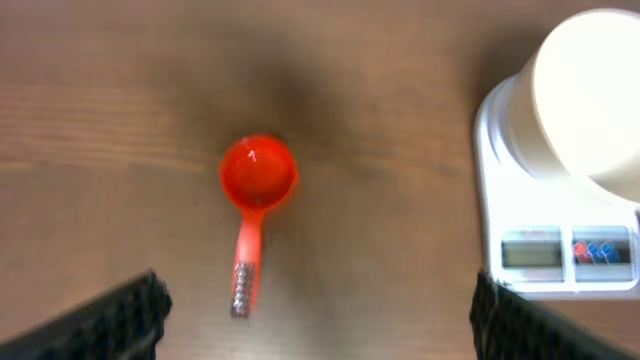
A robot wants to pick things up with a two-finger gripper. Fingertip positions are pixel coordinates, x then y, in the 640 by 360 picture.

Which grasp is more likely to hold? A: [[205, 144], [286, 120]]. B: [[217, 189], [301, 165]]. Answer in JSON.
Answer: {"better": "B", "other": "misses"}

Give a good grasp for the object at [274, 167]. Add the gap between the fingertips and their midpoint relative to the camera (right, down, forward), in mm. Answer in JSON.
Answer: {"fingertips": [[215, 194], [304, 189]], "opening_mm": 81, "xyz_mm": [-57, 10, 301]}

